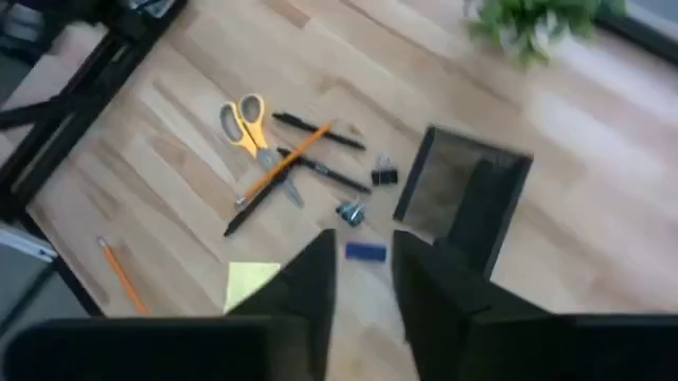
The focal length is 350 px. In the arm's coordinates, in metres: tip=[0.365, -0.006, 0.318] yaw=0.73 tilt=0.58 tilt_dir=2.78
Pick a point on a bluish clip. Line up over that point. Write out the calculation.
Bluish clip: at (351, 214)
Going straight down, the gripper lands at: (424, 242)
Error right in the image ≈ -0.089 m
Error up in the image ≈ 0.035 m
Image right, in the arm's axes = (cos(yaw), sin(yaw)) = (cos(0.73), sin(0.73)) = (0.745, 0.667)
Image up, in the arm's axes = (-sin(yaw), cos(yaw)) = (-0.667, 0.745)
Move = error right · image right + error up · image up = -0.089 · (0.745, 0.667) + 0.035 · (-0.667, 0.745) = (-0.090, -0.033) m
Goal = tip + move = (0.365, -0.006) + (-0.090, -0.033) = (0.275, -0.039) m
Distance to move = √((-0.090)² + (-0.033)²) = 0.096 m
Lined up to begin with (within 0.02 m)? 0.096 ≥ 0.02, so no
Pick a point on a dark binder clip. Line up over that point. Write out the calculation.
Dark binder clip: at (384, 171)
Going straight down, the gripper lands at: (424, 242)
Error right in the image ≈ -0.046 m
Error up in the image ≈ 0.088 m
Image right, in the arm's axes = (cos(yaw), sin(yaw)) = (cos(0.73), sin(0.73)) = (0.745, 0.667)
Image up, in the arm's axes = (-sin(yaw), cos(yaw)) = (-0.667, 0.745)
Move = error right · image right + error up · image up = -0.046 · (0.745, 0.667) + 0.088 · (-0.667, 0.745) = (-0.093, 0.035) m
Goal = tip + move = (0.365, -0.006) + (-0.093, 0.035) = (0.272, 0.029) m
Distance to move = √((-0.093)² + 0.035²) = 0.099 m
Lined up to begin with (within 0.02 m)? 0.099 ≥ 0.02, so no
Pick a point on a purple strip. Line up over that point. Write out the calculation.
Purple strip: at (366, 252)
Going straight down, the gripper lands at: (424, 242)
Error right in the image ≈ -0.071 m
Error up in the image ≈ -0.012 m
Image right, in the arm's axes = (cos(yaw), sin(yaw)) = (cos(0.73), sin(0.73)) = (0.745, 0.667)
Image up, in the arm's axes = (-sin(yaw), cos(yaw)) = (-0.667, 0.745)
Move = error right · image right + error up · image up = -0.071 · (0.745, 0.667) + (-0.012) · (-0.667, 0.745) = (-0.045, -0.056) m
Goal = tip + move = (0.365, -0.006) + (-0.045, -0.056) = (0.320, -0.062) m
Distance to move = √((-0.045)² + (-0.056)²) = 0.072 m
Lined up to begin with (within 0.02 m)? 0.072 ≥ 0.02, so no
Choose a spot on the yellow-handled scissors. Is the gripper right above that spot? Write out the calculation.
Yellow-handled scissors: at (246, 124)
Going straight down, the gripper lands at: (424, 242)
Error right in the image ≈ -0.242 m
Error up in the image ≈ 0.168 m
Image right, in the arm's axes = (cos(yaw), sin(yaw)) = (cos(0.73), sin(0.73)) = (0.745, 0.667)
Image up, in the arm's axes = (-sin(yaw), cos(yaw)) = (-0.667, 0.745)
Move = error right · image right + error up · image up = -0.242 · (0.745, 0.667) + 0.168 · (-0.667, 0.745) = (-0.292, -0.036) m
Goal = tip + move = (0.365, -0.006) + (-0.292, -0.036) = (0.073, -0.042) m
Distance to move = √((-0.292)² + (-0.036)²) = 0.294 m
Lined up (within 0.02 m)? 0.294 ≥ 0.02, so no
